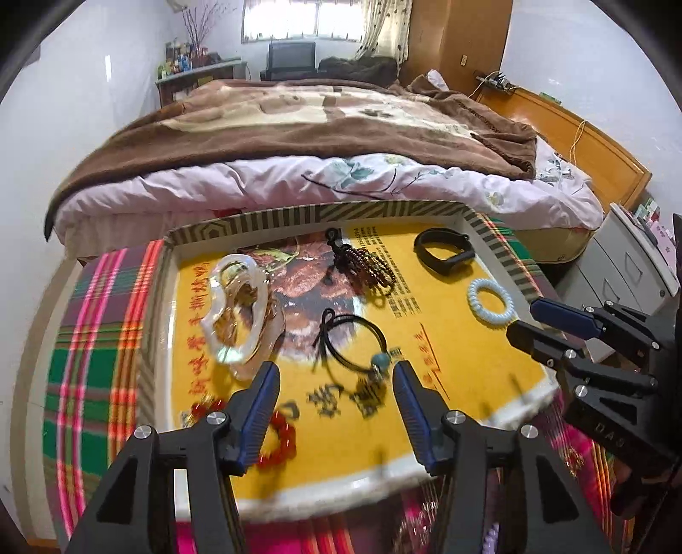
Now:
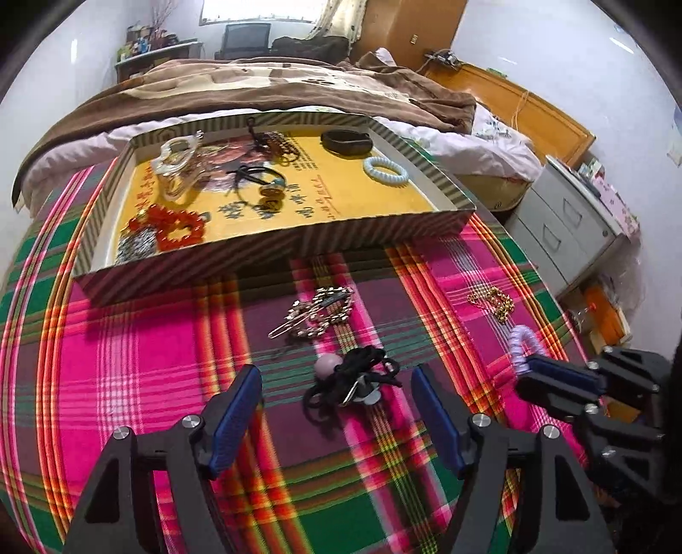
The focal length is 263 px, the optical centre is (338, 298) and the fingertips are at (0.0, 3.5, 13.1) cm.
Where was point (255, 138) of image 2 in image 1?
[335, 249]
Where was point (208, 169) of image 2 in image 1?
[280, 309]
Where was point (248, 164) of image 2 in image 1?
[333, 303]
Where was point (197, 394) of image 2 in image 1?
out of view
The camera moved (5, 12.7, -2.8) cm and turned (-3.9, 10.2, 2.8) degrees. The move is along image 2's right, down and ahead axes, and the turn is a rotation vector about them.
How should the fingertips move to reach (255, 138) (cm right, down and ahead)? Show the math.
In image 1: (335, 249)
Lens distortion: too large to triangulate
Depth by eye ≈ 24.6 cm
Right of the camera ≈ -9.4 cm
Down from the camera ≈ -18.1 cm
Offset = (right, down, depth) - fingertips = (-9.4, -18.1, 24.6) - (0.0, 3.5, 13.1) = (-9.4, -21.6, 11.5) cm
Would the fingertips close on that exact spot? no
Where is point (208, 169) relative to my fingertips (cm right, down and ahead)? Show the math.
In image 1: (280, 309)
Lens distortion: too large to triangulate
Depth by eye ≈ 21.7 cm
Right of the camera ≈ -13.0 cm
Down from the camera ≈ -12.9 cm
Offset = (right, down, depth) - fingertips = (-13.0, -12.9, 21.7) - (0.0, 3.5, 13.1) = (-13.0, -16.4, 8.6) cm
Would the fingertips close on that exact spot? no
